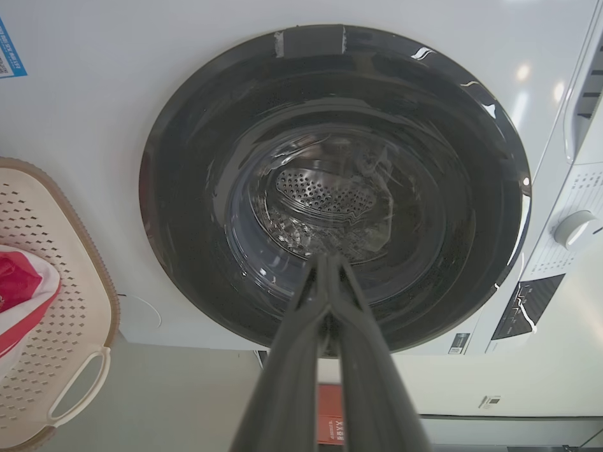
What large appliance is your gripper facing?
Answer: You are facing a white front-loading washing machine with a round dark door.
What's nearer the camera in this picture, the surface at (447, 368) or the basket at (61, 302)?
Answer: The basket at (61, 302)
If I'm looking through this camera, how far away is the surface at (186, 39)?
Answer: About 30.2 cm
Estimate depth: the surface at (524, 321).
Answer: About 50.0 cm
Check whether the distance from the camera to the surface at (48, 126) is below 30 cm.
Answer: No
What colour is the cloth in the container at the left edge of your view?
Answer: Red and white
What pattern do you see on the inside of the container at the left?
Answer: It is covered with many small round holes.
